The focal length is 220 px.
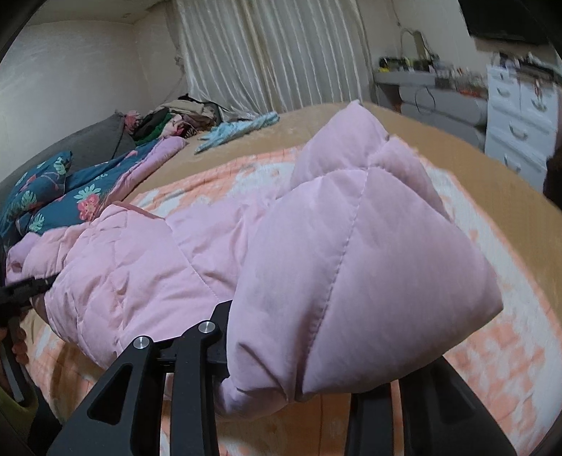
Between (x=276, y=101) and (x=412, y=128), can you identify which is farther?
(x=276, y=101)

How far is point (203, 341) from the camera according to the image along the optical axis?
6.8 centimetres

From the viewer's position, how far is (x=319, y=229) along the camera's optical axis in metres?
0.062

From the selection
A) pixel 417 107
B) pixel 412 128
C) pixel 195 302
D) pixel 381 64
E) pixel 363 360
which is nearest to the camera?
pixel 363 360

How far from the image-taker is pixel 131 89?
1919mm

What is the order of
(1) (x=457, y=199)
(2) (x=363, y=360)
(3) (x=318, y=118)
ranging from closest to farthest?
(2) (x=363, y=360) < (1) (x=457, y=199) < (3) (x=318, y=118)

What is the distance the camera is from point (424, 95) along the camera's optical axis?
1.284m

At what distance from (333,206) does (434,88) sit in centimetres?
193.9

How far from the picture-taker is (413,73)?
1.352 m

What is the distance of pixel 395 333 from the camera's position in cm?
4.6

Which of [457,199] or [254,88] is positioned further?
[254,88]

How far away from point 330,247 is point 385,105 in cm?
304.1

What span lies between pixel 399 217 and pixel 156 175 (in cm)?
120.3

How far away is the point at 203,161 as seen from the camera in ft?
2.924

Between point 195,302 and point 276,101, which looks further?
point 276,101

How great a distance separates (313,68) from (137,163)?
7.300 feet

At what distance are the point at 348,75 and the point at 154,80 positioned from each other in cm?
257.3

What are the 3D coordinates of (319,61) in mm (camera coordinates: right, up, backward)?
(449, 1976, -2044)

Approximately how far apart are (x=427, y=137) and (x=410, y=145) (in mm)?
127

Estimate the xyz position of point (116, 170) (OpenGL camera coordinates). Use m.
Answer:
(-0.832, 0.292, -0.860)

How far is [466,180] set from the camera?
325 millimetres

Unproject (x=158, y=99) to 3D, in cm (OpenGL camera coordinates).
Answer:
(-169.4, 178.9, -234.1)

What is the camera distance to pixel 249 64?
81.94 inches
